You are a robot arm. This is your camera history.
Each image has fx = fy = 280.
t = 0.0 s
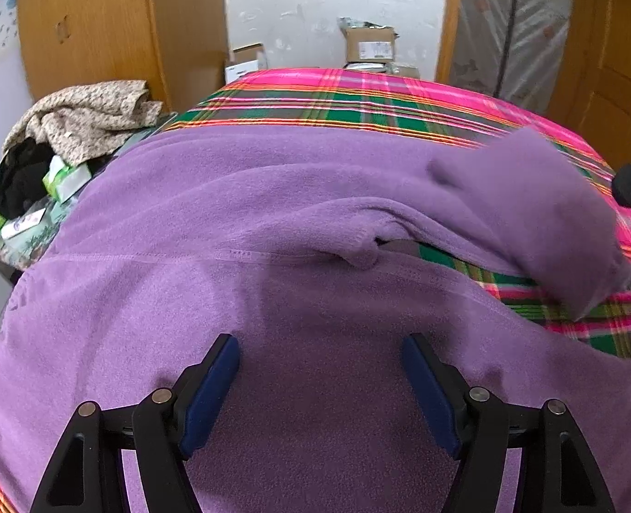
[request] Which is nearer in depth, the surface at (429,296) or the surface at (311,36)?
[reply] surface at (429,296)
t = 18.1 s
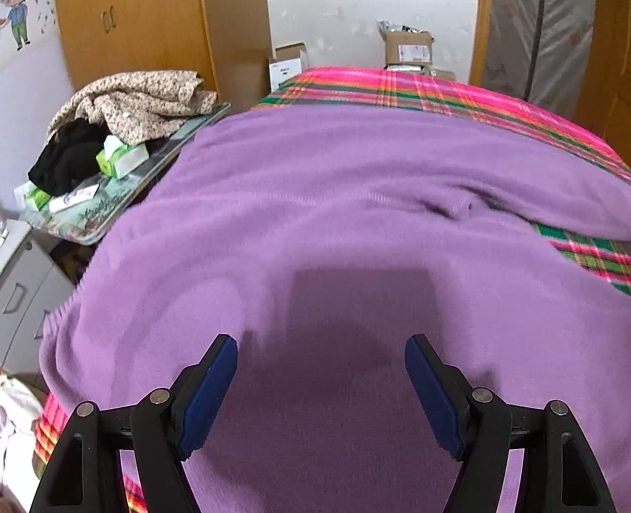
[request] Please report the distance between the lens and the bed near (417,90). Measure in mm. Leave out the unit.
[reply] 398
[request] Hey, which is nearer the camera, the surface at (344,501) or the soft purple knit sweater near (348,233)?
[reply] surface at (344,501)
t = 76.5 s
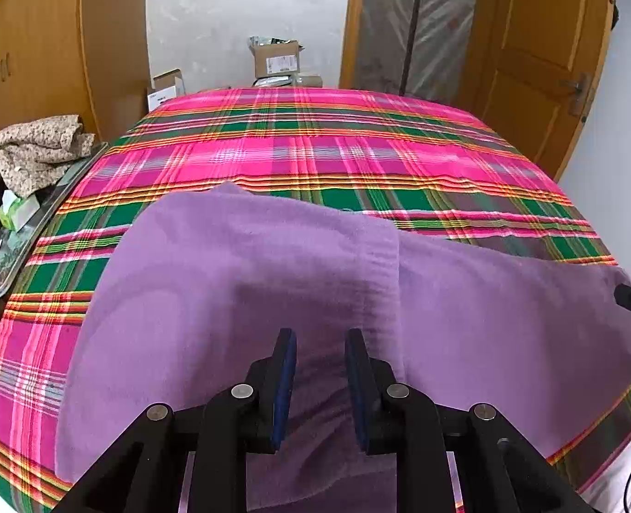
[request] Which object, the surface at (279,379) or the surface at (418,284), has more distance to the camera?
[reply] surface at (418,284)
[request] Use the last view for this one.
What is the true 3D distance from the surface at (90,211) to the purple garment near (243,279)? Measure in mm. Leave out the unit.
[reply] 231
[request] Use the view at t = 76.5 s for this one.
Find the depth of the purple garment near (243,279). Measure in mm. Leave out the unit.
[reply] 162
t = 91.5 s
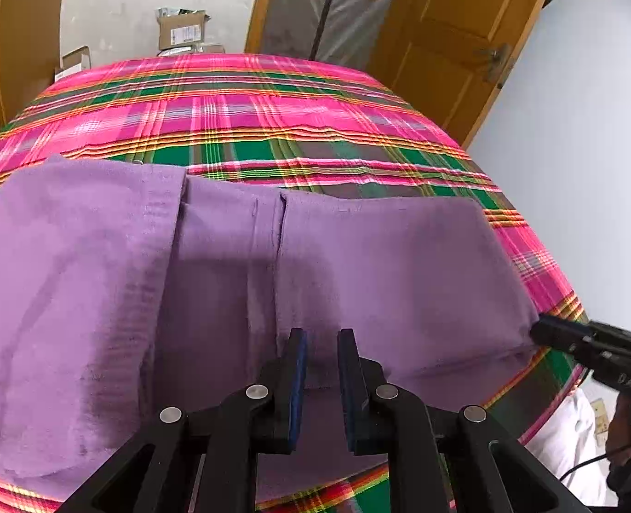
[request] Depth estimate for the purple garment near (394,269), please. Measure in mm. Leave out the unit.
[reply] 167
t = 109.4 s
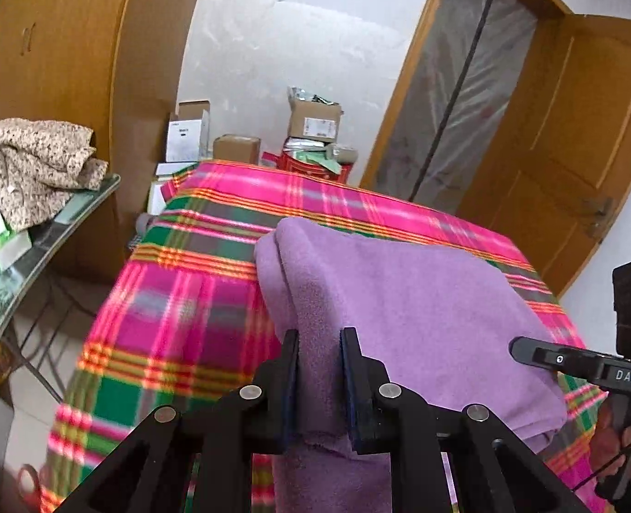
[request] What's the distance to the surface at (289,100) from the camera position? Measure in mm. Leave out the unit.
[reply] 1117
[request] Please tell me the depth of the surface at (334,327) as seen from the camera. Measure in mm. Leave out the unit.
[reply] 119
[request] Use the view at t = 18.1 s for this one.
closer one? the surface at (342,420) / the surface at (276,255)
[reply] surface at (342,420)
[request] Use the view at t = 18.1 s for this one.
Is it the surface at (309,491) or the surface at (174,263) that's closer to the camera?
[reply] surface at (309,491)
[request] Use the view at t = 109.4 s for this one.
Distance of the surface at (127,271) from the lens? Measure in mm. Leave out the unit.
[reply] 249
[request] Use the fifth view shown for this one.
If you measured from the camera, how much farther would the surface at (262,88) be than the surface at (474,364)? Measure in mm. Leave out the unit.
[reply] 926
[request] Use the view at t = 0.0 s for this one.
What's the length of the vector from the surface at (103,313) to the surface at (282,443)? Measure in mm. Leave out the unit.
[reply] 113
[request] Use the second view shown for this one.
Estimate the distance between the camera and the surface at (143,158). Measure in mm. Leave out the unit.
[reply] 549
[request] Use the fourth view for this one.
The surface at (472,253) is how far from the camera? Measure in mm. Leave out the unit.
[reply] 193
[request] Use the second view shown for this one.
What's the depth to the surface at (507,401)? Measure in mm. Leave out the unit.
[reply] 100
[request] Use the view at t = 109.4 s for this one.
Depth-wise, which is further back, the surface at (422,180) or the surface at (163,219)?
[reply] surface at (422,180)
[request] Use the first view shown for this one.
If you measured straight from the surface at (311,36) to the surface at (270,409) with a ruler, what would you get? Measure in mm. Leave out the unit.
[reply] 1351
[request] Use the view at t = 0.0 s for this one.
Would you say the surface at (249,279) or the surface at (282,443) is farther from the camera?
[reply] surface at (249,279)
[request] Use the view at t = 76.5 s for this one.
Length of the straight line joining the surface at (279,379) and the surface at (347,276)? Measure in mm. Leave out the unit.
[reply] 83
